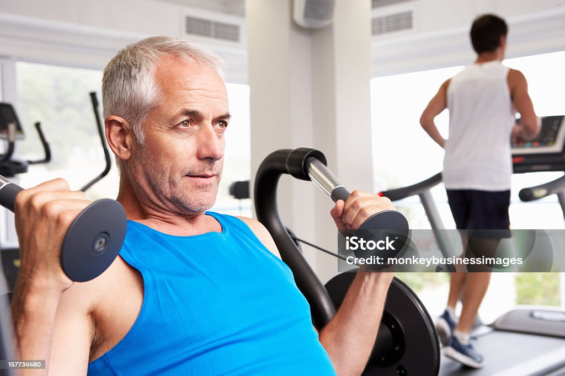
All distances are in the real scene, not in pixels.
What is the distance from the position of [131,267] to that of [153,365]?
171 millimetres

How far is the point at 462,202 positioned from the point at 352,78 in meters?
1.18

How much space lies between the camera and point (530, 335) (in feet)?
10.5

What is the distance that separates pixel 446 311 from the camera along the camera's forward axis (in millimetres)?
2717

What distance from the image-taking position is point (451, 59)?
4.92 m

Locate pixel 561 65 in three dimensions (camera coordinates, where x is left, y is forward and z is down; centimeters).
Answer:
(-233, 448, -102)

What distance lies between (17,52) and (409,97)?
3.53 meters

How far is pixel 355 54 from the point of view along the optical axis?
11.1ft

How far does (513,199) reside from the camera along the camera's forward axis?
4594 mm

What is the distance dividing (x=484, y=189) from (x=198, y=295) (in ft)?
6.17

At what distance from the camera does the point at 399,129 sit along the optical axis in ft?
17.1

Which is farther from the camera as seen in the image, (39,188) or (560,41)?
(560,41)

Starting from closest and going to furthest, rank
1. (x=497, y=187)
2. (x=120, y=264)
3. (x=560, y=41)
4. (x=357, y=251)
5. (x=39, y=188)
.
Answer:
(x=39, y=188)
(x=120, y=264)
(x=357, y=251)
(x=497, y=187)
(x=560, y=41)

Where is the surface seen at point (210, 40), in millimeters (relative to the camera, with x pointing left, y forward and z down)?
(666, 4973, -1365)

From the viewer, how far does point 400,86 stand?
5.29m

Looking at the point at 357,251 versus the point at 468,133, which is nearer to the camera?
the point at 357,251

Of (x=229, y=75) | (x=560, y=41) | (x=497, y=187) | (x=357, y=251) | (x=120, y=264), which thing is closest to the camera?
(x=120, y=264)

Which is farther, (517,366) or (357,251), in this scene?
(517,366)

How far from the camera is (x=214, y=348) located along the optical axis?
37.1 inches

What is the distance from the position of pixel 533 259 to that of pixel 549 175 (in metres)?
2.02

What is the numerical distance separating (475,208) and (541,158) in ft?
1.87

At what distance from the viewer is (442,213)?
5.03 meters

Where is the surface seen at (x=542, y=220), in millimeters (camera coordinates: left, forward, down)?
(-2056, 4258, 256)
